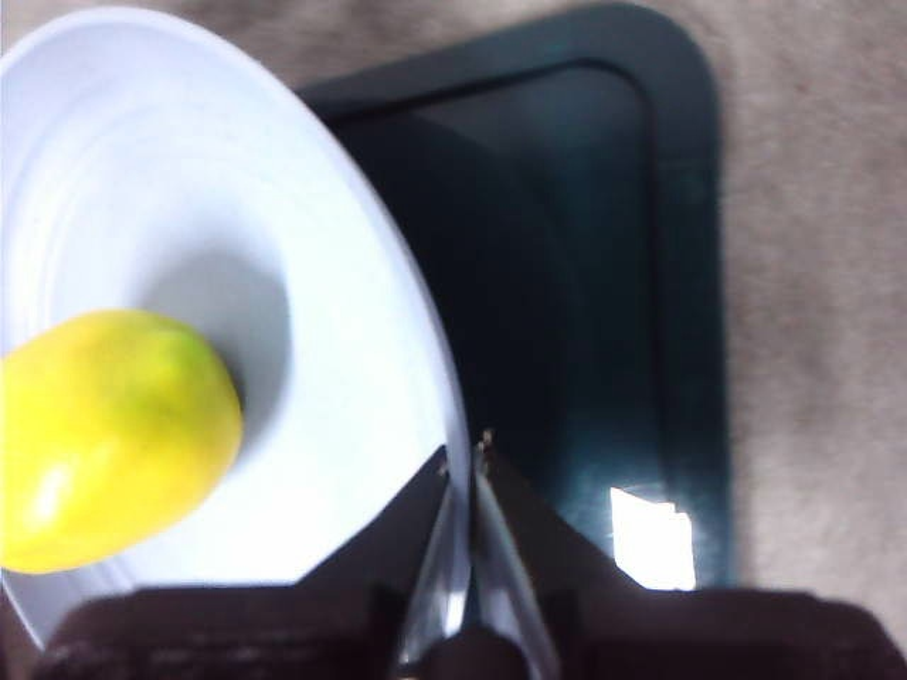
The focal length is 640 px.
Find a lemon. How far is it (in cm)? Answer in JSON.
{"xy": [106, 441], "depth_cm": 13.8}
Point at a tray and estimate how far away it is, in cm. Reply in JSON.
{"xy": [595, 284], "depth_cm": 14.2}
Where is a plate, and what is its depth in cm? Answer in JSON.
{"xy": [214, 199], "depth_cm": 16.2}
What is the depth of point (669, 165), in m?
0.13
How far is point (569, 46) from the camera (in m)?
0.14
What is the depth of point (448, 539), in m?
0.11
